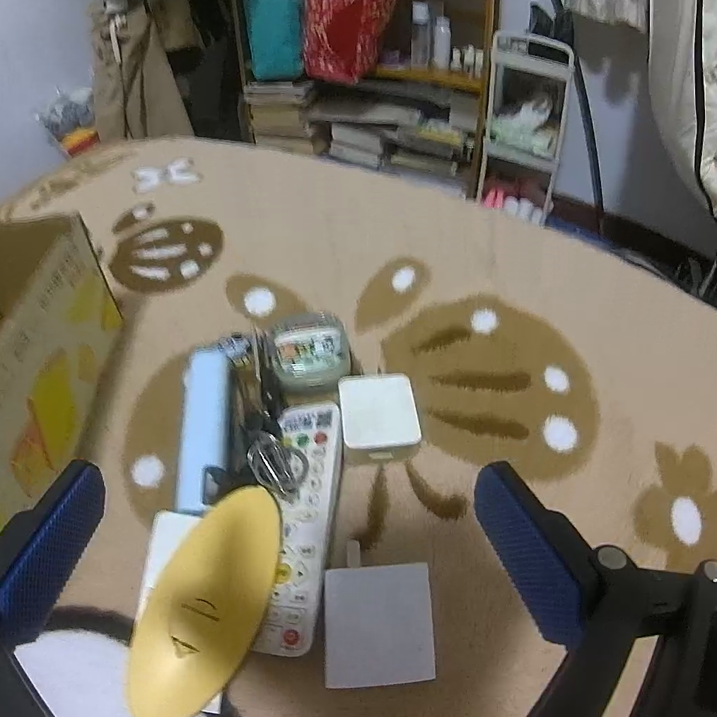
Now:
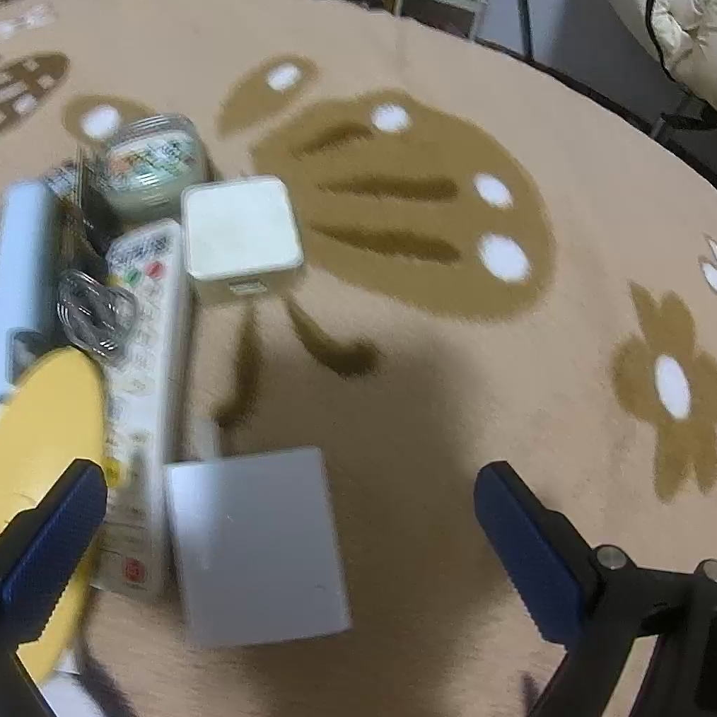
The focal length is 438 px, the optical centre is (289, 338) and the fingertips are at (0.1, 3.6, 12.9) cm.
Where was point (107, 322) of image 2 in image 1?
[286, 471]
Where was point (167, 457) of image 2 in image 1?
[324, 565]
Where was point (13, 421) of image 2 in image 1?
[208, 531]
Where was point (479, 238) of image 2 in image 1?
[543, 418]
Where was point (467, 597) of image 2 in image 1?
[513, 671]
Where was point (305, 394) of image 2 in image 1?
[416, 528]
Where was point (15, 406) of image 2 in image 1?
[209, 521]
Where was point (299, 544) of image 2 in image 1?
[409, 622]
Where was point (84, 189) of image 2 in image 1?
[262, 368]
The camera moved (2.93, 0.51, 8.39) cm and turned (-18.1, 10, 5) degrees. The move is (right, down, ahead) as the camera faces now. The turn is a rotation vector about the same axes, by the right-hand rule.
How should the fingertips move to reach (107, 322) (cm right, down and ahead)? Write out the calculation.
Same point in image 1: (286, 471)
Lens distortion: too large to triangulate
Depth ≈ 16.0 cm
Right of the camera ≈ -7.1 cm
Down from the camera ≈ -0.6 cm
From the fingertips = (right, down, depth) − fingertips = (-7.1, -0.6, 16.0) − (0.1, 3.6, 12.9) = (-7.2, -4.2, 3.1) cm
Would closing now pinch that exact spot? no
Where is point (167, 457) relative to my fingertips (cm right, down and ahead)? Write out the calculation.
Same point in image 1: (324, 565)
Lens distortion: too large to triangulate
Depth ≈ 14.1 cm
Right of the camera ≈ -4.1 cm
Down from the camera ≈ 4.0 cm
From the fingertips = (right, down, depth) − fingertips = (-4.1, 4.0, 14.1) − (0.1, 3.6, 12.9) = (-4.2, 0.4, 1.2) cm
Would closing now pinch that exact spot? maybe
